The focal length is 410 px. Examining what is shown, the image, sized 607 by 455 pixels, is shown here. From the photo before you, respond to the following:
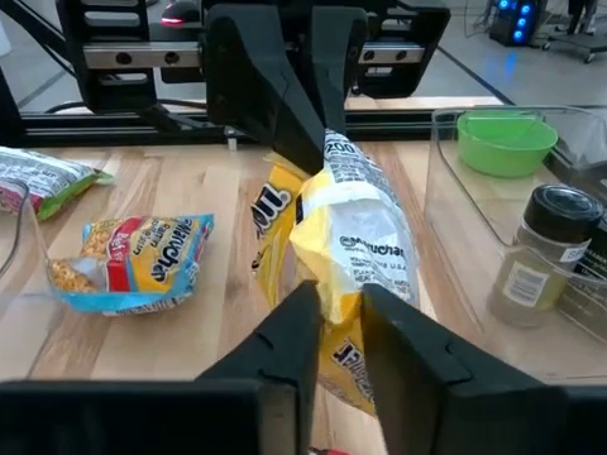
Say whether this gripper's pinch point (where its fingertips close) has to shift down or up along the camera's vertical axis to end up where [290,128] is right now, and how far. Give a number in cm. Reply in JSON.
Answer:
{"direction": "up", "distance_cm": 5.7}

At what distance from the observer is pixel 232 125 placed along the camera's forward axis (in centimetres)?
20.3

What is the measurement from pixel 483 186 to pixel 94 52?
452 millimetres

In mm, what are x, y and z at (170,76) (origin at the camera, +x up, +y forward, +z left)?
(70, 191, 62)

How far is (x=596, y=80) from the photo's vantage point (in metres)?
3.617

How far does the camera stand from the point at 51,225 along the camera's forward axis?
1.408 ft

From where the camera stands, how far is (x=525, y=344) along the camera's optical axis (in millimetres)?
314

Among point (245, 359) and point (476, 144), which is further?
point (476, 144)

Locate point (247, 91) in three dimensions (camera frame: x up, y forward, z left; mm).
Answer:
(61, 186, 25)

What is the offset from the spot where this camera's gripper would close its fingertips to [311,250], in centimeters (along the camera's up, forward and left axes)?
(1.3, 0.2, 0.8)

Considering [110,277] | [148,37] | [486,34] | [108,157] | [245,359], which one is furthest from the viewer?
[486,34]

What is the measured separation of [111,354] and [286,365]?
11.34 inches

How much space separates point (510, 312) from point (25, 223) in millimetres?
468

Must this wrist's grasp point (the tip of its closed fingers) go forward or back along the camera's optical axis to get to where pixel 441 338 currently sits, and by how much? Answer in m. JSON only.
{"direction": "back", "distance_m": 0.037}

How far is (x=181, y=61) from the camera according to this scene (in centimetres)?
18.6

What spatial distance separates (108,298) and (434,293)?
261 mm

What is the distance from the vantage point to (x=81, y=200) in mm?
467

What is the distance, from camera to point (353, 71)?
20.0 centimetres

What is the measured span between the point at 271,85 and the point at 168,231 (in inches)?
8.57

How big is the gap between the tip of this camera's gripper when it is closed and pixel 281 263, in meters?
0.046

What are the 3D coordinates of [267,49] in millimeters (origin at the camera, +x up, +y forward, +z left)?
(73, 168, 15)

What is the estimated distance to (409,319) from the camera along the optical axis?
8.0cm

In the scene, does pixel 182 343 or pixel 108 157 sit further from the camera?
pixel 108 157

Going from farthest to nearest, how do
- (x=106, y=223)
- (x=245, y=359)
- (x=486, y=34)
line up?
(x=486, y=34), (x=106, y=223), (x=245, y=359)

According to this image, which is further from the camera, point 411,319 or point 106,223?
point 106,223

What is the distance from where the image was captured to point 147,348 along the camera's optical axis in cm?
30.9

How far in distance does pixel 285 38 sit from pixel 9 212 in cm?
38.9
